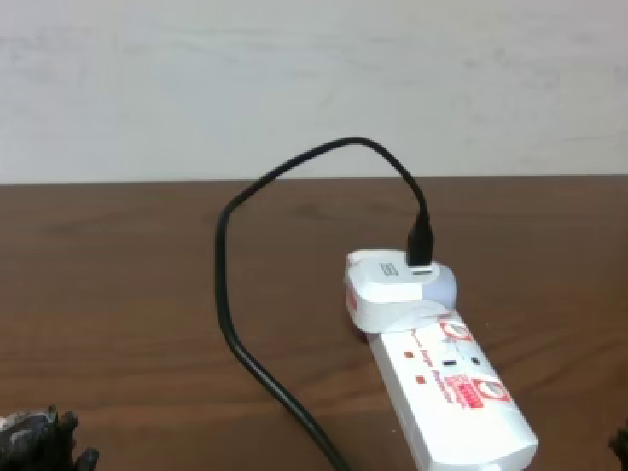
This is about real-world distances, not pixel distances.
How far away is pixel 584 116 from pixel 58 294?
23.39 inches

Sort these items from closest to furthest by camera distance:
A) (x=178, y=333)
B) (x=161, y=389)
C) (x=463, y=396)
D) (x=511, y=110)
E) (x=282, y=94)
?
(x=463, y=396) → (x=161, y=389) → (x=178, y=333) → (x=282, y=94) → (x=511, y=110)

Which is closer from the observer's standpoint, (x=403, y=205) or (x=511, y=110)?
(x=403, y=205)

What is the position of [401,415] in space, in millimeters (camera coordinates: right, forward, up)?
(50, 308, -102)

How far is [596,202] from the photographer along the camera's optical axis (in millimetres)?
617

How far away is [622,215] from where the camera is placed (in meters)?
0.587

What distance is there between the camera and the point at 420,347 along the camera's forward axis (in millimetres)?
337

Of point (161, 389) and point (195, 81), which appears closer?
point (161, 389)

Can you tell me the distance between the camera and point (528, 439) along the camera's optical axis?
28.0 cm

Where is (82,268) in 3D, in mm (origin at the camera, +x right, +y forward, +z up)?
(-183, 446, -27)

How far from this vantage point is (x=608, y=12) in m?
0.607

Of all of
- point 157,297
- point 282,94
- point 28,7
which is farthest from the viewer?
point 282,94

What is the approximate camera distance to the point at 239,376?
0.344 metres

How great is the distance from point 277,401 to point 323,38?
384mm

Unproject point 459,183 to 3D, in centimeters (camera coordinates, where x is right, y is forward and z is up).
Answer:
(17.2, 64.9, 6.1)

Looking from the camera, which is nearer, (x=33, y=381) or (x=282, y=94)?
(x=33, y=381)

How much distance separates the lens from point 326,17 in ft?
1.834

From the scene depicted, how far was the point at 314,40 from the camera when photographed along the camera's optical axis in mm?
566

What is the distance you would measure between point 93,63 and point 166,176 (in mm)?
129

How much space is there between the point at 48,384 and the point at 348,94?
406 millimetres

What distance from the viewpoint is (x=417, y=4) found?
568 mm

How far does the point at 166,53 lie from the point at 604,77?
0.490 meters

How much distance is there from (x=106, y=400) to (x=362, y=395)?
0.151 meters
